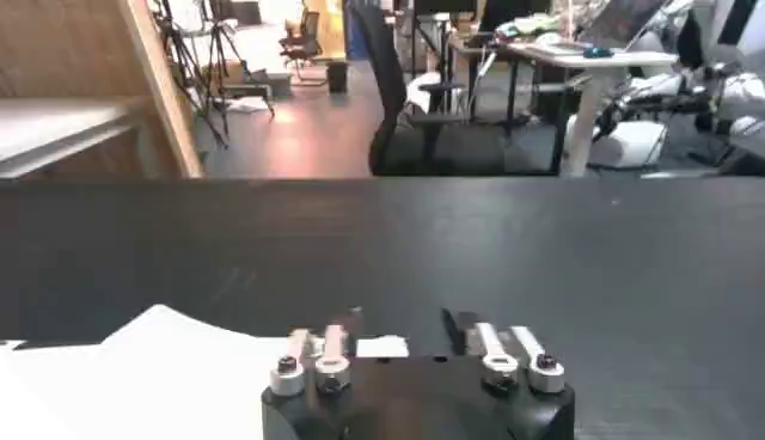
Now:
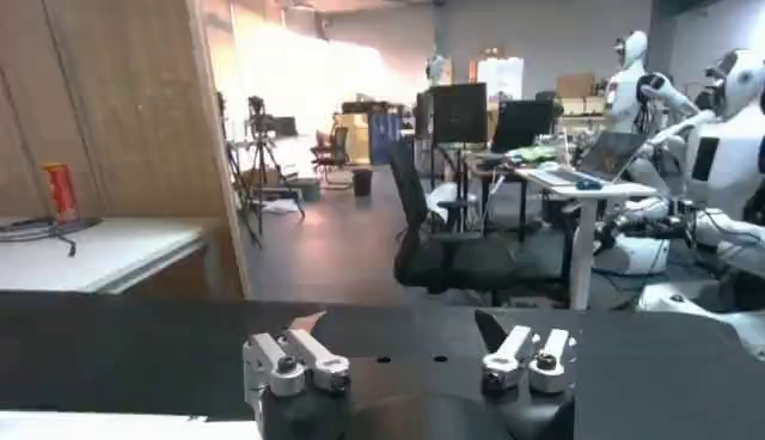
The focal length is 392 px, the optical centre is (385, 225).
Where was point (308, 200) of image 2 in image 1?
[278, 97]
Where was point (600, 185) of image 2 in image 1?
[611, 53]
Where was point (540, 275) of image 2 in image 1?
[528, 169]
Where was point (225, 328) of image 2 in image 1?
[113, 213]
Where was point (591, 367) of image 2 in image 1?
[638, 246]
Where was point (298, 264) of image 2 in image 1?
[269, 165]
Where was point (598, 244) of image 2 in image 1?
[597, 130]
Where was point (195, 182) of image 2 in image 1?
[114, 52]
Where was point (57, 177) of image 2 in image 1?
out of view
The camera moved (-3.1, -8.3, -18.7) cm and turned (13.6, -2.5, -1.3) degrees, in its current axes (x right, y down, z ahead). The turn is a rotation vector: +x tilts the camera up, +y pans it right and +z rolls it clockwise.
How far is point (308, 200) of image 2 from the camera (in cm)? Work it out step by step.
In image 1: (278, 97)
Lens distortion: small
Without the rotation = (278, 97) rotated by (-13.6, 2.5, 1.3) degrees = (303, 193)
Disparity in y = 193 - 200 = -7 px, too small to triangulate
Depth ≈ 553.3 cm
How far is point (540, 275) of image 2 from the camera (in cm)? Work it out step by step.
In image 1: (528, 169)
Lens distortion: small
Without the rotation = (528, 169) rotated by (-13.6, 2.5, 1.3) degrees = (547, 266)
Disparity in y = 266 - 275 = -9 px, too small to triangulate
Depth ≈ 260.1 cm
